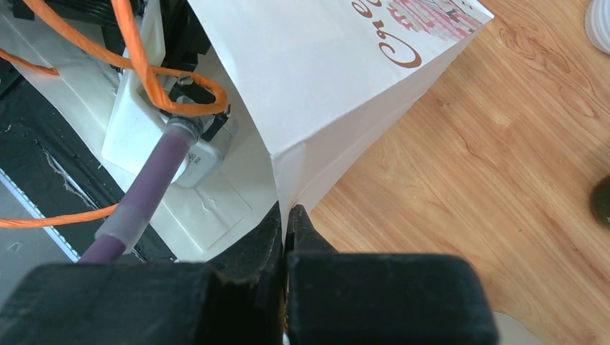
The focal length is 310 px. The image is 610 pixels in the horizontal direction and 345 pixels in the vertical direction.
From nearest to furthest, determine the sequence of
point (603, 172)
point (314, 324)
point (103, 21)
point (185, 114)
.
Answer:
point (314, 324) < point (185, 114) < point (103, 21) < point (603, 172)

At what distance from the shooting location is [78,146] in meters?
0.356

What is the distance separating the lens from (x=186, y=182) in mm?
145

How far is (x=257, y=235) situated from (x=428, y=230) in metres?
0.278

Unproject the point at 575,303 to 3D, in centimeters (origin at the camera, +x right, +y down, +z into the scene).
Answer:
(28.4, 13.8, 31.9)

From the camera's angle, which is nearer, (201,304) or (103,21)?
(201,304)

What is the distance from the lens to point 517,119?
1.054 ft

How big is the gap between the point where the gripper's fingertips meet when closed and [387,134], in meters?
0.214

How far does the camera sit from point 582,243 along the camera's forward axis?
31.8 centimetres

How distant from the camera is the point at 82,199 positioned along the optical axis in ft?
1.155

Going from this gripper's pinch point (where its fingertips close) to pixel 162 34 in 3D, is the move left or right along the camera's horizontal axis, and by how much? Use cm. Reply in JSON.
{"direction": "left", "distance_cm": 5.5}

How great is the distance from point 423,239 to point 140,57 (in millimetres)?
311

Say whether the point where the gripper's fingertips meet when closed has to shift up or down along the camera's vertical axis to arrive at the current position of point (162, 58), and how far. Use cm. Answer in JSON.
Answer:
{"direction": "up", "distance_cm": 6.8}

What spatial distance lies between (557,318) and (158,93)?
0.423m

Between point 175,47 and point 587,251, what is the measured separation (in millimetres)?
421

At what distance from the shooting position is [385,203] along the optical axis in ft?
1.089

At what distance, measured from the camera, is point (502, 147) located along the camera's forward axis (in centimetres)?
32.3

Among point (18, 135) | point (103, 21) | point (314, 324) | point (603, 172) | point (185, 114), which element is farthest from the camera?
point (18, 135)

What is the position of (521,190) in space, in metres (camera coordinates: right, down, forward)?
(0.231, 0.020, 0.322)

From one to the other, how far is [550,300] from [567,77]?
23.3 cm

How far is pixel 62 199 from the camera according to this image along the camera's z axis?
1.160 feet

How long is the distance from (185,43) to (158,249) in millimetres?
274

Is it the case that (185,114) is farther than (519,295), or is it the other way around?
(519,295)

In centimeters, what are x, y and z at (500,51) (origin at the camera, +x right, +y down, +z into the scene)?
(20.9, -12.6, 32.2)

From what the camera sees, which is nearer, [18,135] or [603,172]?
[603,172]

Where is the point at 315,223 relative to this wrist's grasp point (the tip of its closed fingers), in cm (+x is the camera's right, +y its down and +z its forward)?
(2.1, 4.0, 18.8)

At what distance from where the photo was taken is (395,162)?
0.331 m
